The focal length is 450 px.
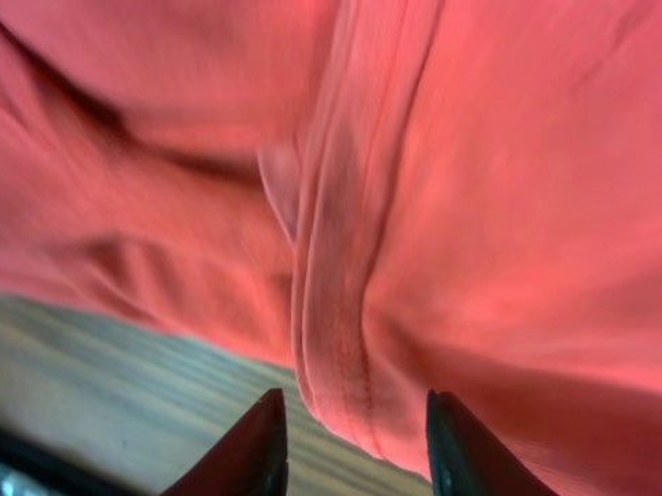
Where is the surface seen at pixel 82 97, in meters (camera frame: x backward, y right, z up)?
(-0.117, -0.062, 0.038)

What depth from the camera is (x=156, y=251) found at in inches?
5.50

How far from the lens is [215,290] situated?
0.452ft

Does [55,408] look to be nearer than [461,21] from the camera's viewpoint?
No

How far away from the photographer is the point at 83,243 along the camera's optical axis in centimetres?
14.4

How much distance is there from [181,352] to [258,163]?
0.353 feet

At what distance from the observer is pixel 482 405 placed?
0.115 meters

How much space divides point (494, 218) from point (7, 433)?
1.082 feet

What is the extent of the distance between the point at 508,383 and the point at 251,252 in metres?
0.075

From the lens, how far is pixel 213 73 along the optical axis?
102 mm

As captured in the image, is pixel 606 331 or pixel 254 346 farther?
pixel 254 346

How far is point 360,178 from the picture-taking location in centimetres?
9.8

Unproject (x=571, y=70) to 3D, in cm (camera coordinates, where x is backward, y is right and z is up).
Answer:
(-8.0, 4.5, 3.3)

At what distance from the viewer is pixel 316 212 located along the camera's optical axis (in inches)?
4.10

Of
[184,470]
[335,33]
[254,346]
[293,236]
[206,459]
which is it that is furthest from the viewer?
[184,470]

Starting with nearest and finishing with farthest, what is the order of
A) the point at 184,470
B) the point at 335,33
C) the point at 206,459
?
the point at 206,459 < the point at 335,33 < the point at 184,470

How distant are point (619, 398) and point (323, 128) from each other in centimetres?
9.8

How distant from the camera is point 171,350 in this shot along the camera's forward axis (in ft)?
0.615

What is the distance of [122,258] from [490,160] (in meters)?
0.114

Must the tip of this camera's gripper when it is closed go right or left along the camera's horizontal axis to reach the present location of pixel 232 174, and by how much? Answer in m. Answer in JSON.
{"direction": "left", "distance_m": 0.032}

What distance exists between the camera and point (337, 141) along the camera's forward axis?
9.7 cm

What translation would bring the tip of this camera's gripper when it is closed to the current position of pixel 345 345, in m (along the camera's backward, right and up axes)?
(-0.023, -0.004, 0.009)

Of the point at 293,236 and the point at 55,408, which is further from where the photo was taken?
the point at 55,408

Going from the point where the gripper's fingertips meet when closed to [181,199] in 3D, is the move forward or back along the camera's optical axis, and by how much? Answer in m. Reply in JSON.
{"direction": "forward", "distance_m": 0.024}

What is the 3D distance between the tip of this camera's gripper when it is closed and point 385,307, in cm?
2.6

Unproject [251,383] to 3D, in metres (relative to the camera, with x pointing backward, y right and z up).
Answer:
(-0.179, -0.031, -0.053)
